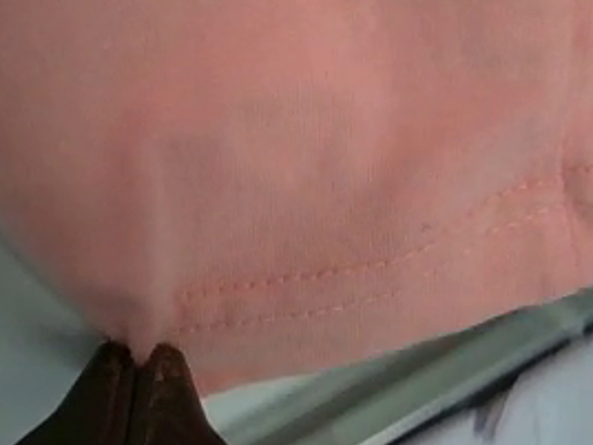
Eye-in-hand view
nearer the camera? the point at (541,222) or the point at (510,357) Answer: the point at (541,222)
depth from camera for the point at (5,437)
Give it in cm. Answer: roughly 14.2 cm
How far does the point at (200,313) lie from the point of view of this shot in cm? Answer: roughly 13.7 cm
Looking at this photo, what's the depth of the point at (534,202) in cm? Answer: roughly 15.6 cm
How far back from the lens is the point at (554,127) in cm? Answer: roughly 15.0 cm
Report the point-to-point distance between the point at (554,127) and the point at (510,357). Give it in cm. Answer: roughly 7.0 cm
